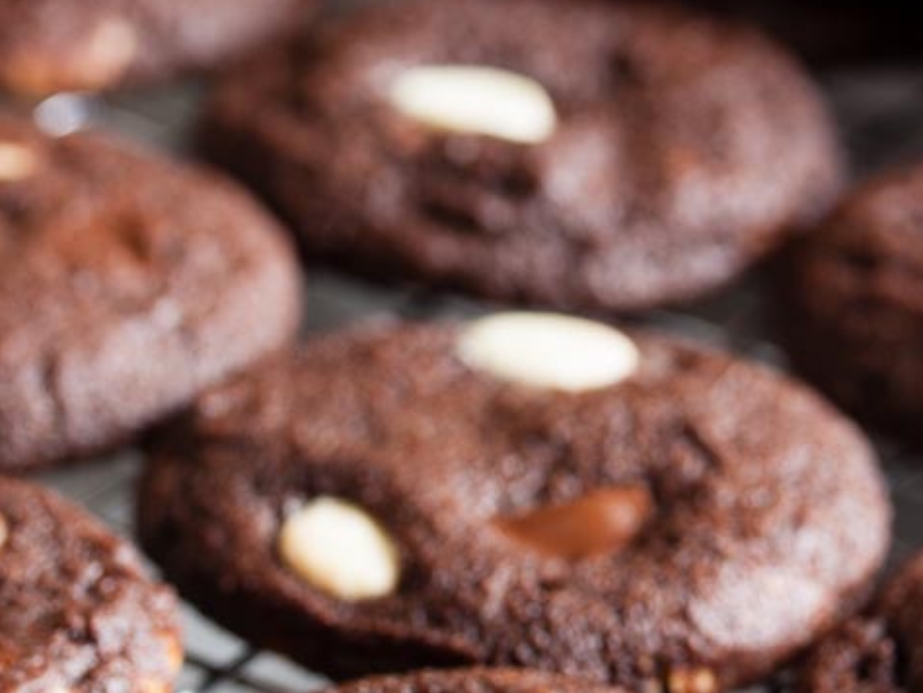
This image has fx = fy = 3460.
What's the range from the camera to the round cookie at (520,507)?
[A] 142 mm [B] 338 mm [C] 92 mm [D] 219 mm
B
